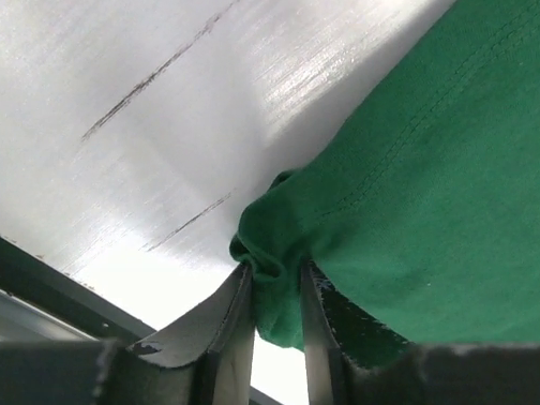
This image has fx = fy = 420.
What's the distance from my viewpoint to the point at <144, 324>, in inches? 6.2 inches or so.
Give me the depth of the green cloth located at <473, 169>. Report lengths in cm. That's 13.3 centimeters.
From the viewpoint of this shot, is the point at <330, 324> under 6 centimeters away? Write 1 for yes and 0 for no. 0
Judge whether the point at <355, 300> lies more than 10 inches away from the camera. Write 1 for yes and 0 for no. 0
